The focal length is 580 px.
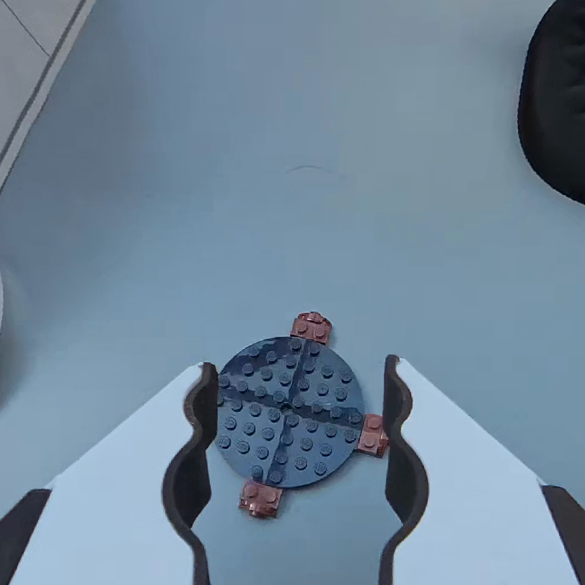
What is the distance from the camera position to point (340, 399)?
0.237 meters

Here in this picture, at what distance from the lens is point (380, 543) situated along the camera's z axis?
0.699 feet

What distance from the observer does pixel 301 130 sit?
30.5 centimetres

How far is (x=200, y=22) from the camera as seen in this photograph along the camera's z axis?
0.337 m

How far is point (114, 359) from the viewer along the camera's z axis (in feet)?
0.826

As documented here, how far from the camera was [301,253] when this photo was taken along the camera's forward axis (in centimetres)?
27.4

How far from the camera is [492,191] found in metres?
0.286

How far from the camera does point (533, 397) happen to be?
0.240 m
